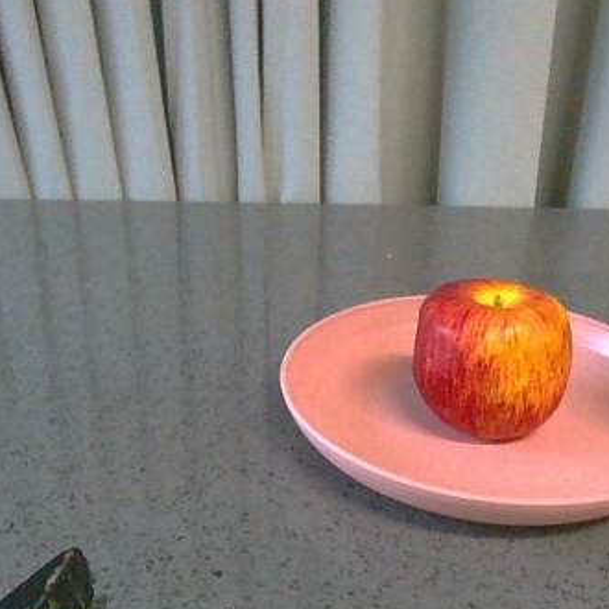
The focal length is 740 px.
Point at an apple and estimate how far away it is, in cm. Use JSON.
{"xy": [493, 346], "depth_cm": 29.1}
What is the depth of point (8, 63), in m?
0.652
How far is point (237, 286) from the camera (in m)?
0.523
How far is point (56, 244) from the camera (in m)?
0.595
